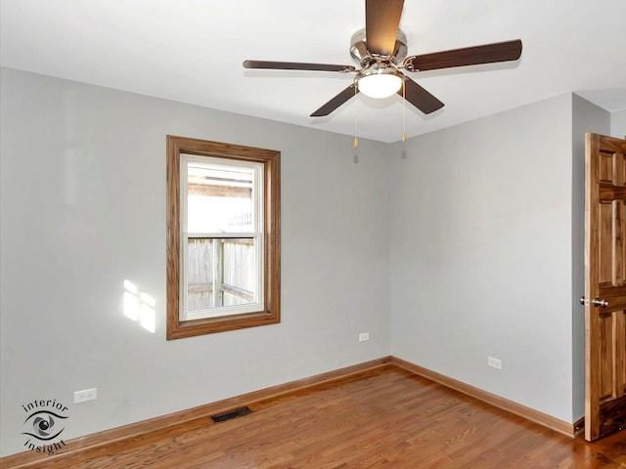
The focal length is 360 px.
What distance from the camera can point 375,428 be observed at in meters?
2.90

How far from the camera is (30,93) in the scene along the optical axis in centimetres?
248

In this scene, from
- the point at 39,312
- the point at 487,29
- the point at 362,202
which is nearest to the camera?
the point at 487,29

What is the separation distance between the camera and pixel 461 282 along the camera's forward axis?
3.61 m

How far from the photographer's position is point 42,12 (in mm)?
1808

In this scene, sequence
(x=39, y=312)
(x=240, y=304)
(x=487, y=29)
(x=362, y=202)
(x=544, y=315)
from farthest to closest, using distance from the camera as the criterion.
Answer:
(x=362, y=202)
(x=240, y=304)
(x=544, y=315)
(x=39, y=312)
(x=487, y=29)

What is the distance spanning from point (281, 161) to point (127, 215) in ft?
4.80

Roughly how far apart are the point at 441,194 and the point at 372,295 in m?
1.37

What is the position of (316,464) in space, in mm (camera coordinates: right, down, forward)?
(23, 1548, 2449)

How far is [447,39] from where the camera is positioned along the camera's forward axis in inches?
80.4

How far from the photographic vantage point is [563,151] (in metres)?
2.82

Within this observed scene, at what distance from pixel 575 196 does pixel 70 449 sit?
4.14 m

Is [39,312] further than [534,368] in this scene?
No

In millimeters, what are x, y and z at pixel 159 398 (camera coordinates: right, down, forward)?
(-1227, 1313, 2922)

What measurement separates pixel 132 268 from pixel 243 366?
132cm

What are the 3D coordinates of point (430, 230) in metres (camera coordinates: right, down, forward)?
(1.27, -0.05, 3.92)

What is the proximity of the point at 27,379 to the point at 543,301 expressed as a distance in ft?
12.6

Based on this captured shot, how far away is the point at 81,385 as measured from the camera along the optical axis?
2.62 m

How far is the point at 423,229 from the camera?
4004 mm

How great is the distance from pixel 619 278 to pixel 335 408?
2514 mm

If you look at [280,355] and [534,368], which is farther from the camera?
[280,355]

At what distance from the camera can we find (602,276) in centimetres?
272

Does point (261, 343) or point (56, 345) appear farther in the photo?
point (261, 343)
